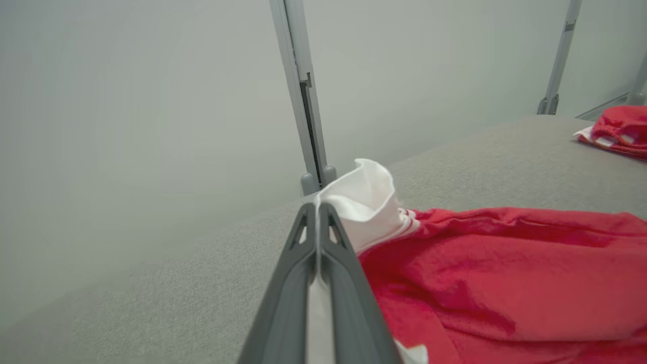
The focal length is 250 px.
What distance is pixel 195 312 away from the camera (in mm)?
254

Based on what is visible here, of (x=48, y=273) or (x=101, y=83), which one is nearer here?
(x=101, y=83)

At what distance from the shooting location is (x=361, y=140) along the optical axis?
77.1 cm

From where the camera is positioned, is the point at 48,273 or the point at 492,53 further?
the point at 492,53

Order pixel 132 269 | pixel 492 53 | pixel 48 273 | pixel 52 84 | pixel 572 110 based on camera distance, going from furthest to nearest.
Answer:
pixel 572 110 → pixel 492 53 → pixel 48 273 → pixel 52 84 → pixel 132 269

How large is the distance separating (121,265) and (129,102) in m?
0.439

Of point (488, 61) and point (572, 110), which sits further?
point (572, 110)

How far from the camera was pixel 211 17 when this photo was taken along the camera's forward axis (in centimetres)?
49.1

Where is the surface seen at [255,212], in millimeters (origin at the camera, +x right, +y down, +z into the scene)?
(-205, 58, 742)

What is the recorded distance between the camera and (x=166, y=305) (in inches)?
10.63

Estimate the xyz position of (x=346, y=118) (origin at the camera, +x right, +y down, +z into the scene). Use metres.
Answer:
(0.067, -0.216, 0.716)

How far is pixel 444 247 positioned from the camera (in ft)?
0.615

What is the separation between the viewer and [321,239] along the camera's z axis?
0.082 meters

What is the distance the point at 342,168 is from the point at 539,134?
1.591ft

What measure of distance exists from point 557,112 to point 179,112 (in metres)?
1.439

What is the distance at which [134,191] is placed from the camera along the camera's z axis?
0.588 m

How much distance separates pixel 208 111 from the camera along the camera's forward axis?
0.571m

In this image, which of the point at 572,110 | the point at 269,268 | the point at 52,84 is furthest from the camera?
the point at 572,110

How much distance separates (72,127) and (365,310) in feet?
2.278

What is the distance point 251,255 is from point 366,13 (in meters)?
0.626

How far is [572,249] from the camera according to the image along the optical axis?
0.589 feet

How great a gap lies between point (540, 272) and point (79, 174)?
787mm

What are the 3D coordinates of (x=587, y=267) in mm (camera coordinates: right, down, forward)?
(193, 54, 171)
